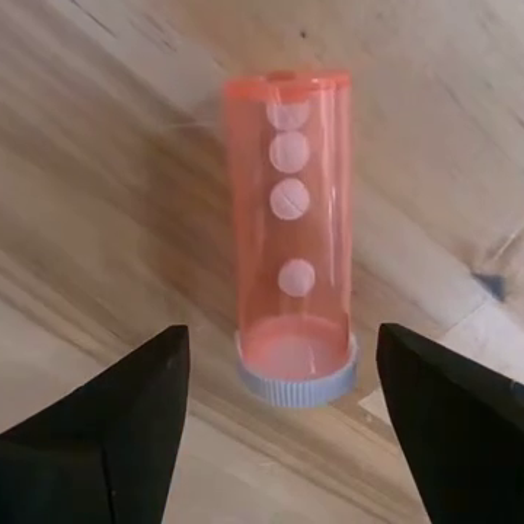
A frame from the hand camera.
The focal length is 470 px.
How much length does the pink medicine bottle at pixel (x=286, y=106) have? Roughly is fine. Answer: 0.07 meters, roughly.
